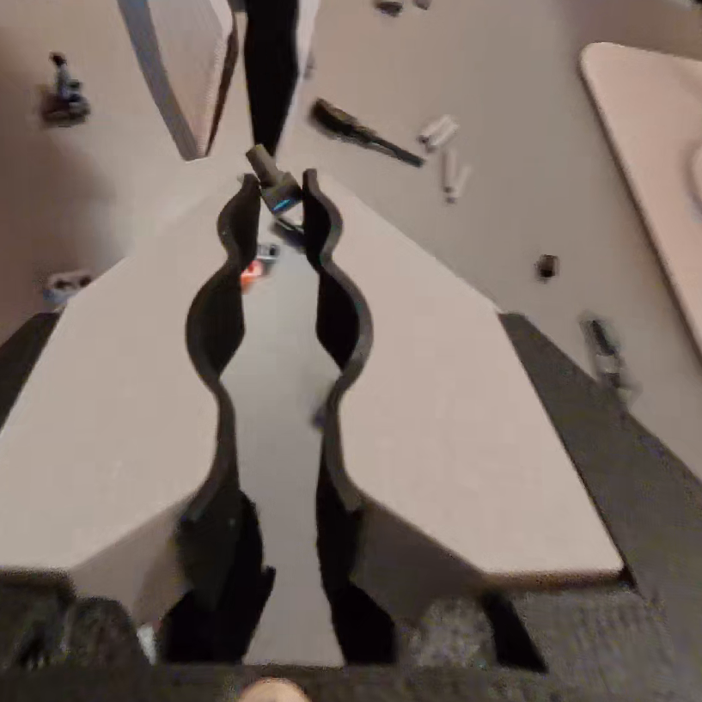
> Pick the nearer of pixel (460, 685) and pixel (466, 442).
pixel (460, 685)
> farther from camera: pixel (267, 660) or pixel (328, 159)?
pixel (328, 159)
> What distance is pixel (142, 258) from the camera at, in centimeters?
10
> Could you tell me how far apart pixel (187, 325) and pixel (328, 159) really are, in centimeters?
22
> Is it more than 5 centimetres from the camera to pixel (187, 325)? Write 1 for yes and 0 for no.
1
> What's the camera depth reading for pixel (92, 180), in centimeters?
24
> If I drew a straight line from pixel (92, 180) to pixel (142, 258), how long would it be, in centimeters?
16
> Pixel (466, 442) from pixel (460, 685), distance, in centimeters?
3
